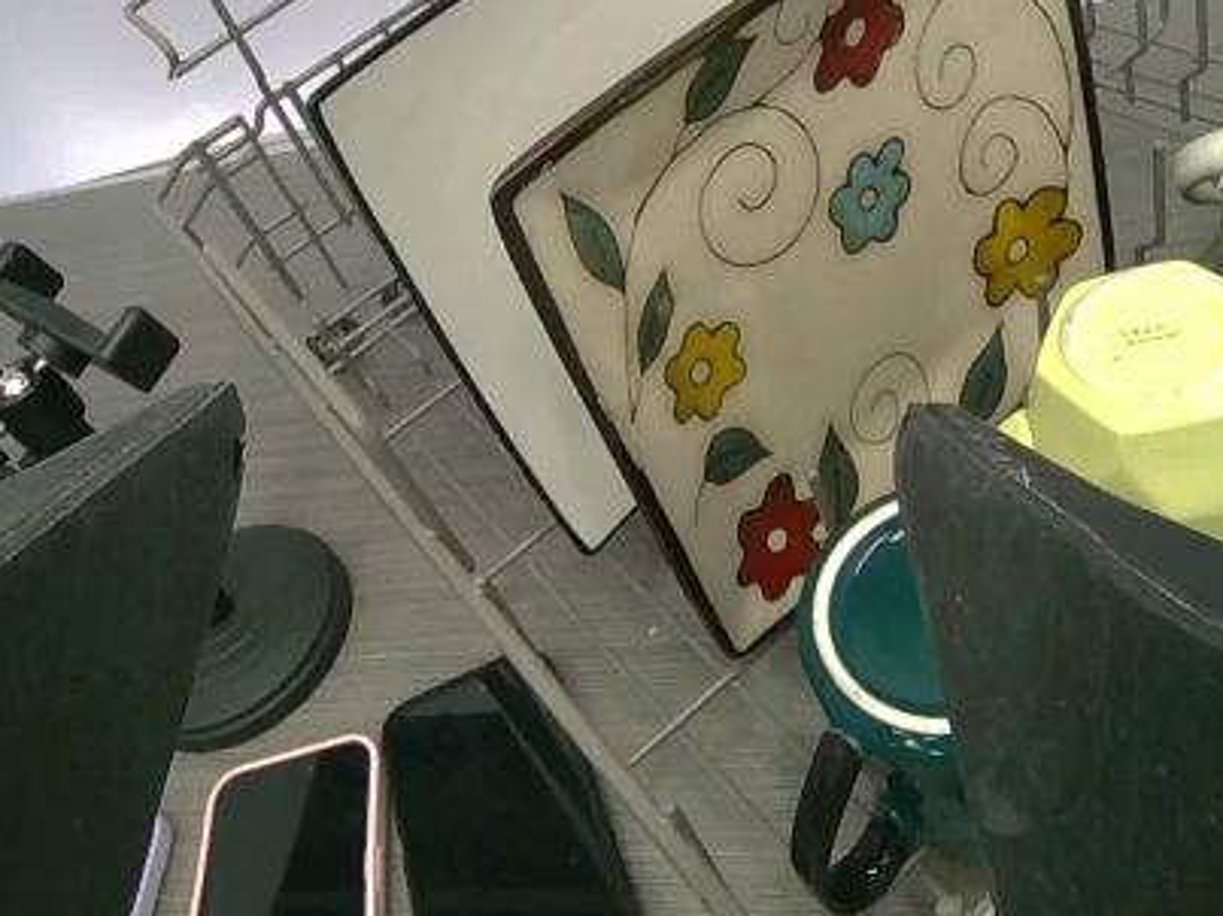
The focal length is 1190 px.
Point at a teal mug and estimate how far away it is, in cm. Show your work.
Location: (860, 620)
Edges: (818, 560), (891, 883)
Size in pixels = sqrt((891 - 818)^2 + (883 - 560)^2) = 331 px
Actual size ≈ 9.5 cm
Distance = focal length * actual size / size in pixels = 1190 * 9.5 / 331 = 34.2 cm
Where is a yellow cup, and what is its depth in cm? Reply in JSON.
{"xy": [1169, 392], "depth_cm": 30.9}
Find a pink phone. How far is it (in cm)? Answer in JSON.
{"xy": [286, 914], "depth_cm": 42.9}
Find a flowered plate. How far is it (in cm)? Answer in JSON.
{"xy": [799, 232], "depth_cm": 36.9}
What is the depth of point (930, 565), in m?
0.134
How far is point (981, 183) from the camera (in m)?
0.406
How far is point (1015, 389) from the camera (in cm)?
45.0
